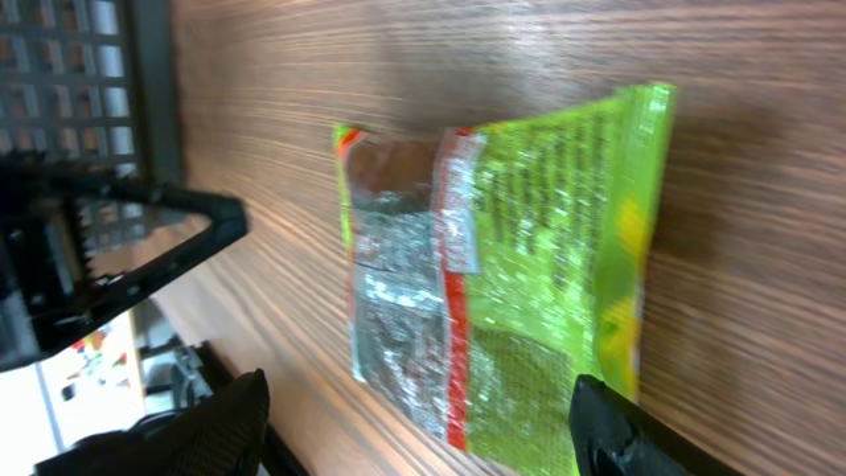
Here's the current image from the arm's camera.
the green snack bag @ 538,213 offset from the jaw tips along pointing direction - 4 centimeters.
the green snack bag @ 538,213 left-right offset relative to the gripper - Right by 3 centimeters.
